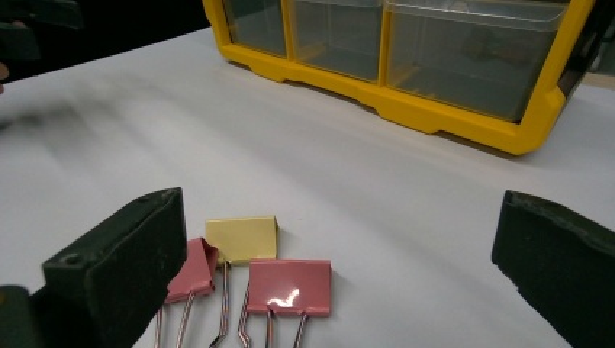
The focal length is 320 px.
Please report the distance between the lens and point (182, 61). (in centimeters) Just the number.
46.7

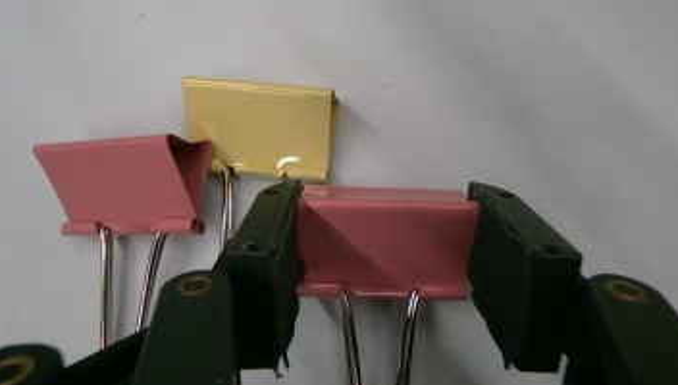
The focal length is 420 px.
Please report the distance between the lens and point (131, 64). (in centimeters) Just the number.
14.0

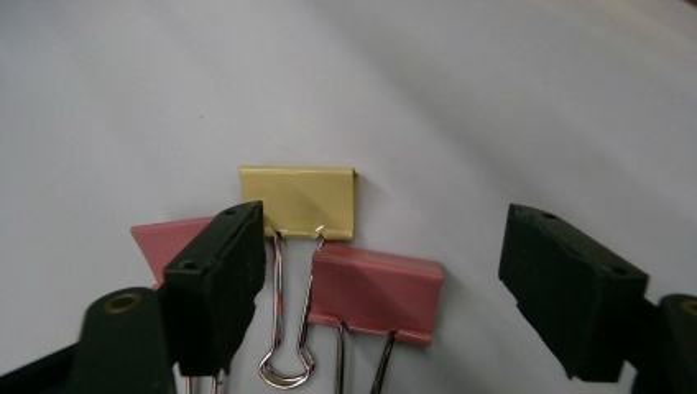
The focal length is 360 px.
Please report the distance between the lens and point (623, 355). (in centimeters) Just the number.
6.4

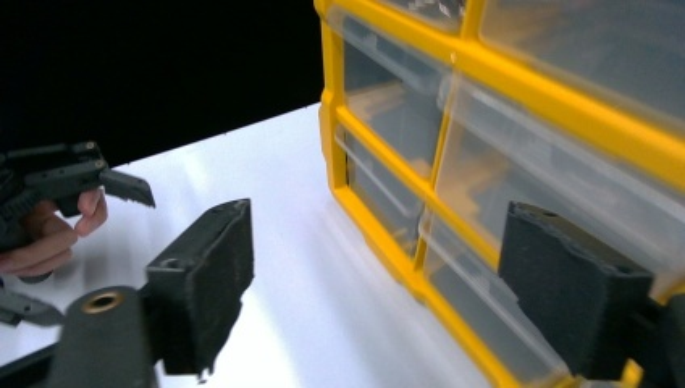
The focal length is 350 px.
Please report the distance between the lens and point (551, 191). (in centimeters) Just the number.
14.9

